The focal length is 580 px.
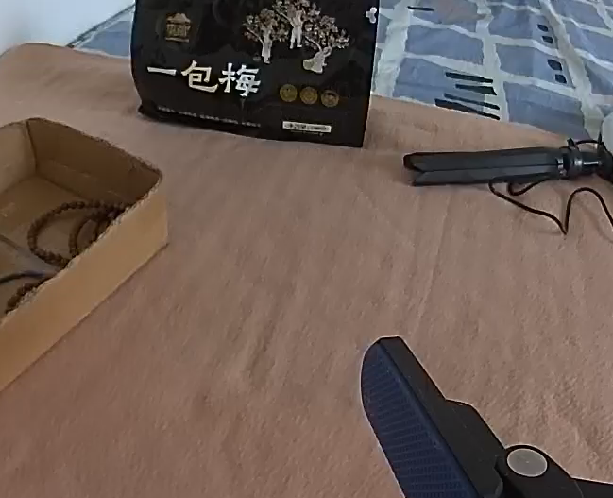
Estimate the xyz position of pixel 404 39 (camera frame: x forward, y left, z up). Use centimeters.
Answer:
(80.1, -15.3, 29.6)

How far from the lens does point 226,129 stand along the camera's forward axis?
557 millimetres

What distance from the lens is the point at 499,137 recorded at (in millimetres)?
577

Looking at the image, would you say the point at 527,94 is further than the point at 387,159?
Yes

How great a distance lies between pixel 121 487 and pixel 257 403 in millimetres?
94

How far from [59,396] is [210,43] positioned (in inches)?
13.62

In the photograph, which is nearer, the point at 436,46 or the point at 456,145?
the point at 456,145

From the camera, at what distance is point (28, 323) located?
30.9 centimetres

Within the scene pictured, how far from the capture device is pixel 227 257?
0.430 metres

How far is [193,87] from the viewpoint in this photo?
0.528m

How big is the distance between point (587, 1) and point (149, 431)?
1226 mm

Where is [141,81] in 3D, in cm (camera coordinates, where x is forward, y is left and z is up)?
(53.3, 15.8, 16.3)

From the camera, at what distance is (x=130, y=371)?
0.345 m

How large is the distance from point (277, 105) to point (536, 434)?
363mm

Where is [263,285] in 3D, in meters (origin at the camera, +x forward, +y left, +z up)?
(0.411, 0.030, -0.026)

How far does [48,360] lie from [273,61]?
1.083 ft

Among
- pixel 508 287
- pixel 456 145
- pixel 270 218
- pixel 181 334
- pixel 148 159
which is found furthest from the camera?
pixel 456 145

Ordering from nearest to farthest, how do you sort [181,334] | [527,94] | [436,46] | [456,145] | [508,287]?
[181,334] < [508,287] < [456,145] < [527,94] < [436,46]

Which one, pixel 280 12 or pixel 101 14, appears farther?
pixel 101 14

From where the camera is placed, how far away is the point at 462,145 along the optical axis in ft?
1.843

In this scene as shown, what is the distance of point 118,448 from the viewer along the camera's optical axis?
1.000ft

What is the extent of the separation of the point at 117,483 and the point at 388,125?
0.428m

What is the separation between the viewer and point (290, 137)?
1.803 ft
